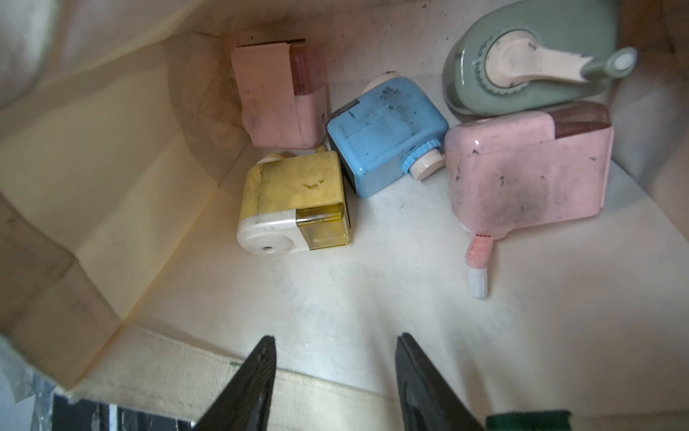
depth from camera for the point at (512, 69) I'd say 0.145 m.
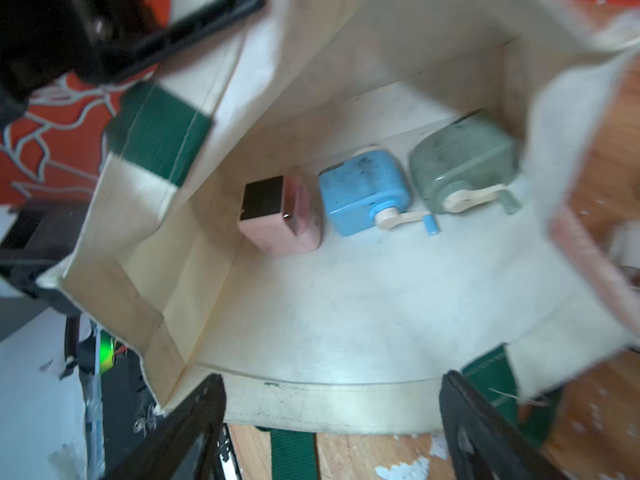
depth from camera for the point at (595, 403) I'd say 0.162 m.
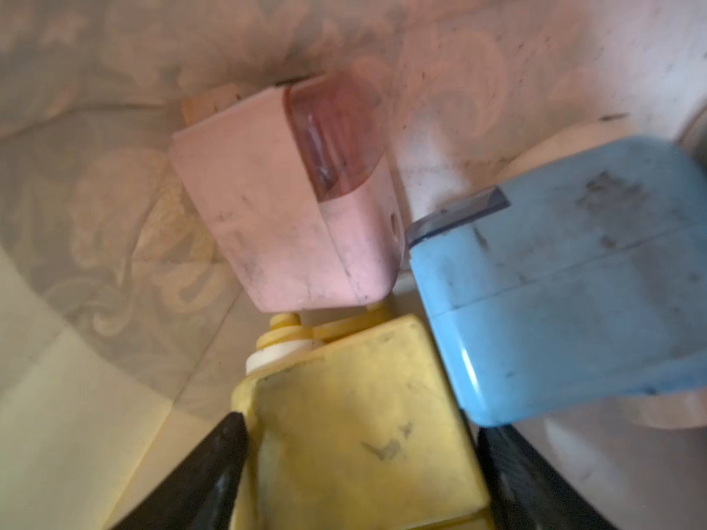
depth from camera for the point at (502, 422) I'd say 0.069 m.
